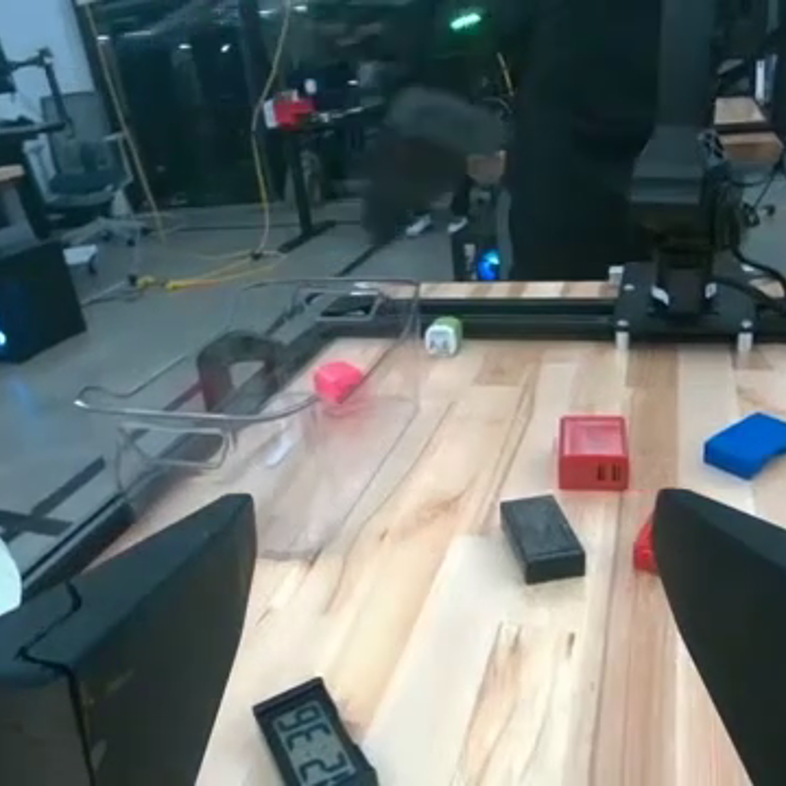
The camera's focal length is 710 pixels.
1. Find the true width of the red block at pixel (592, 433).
~4 cm
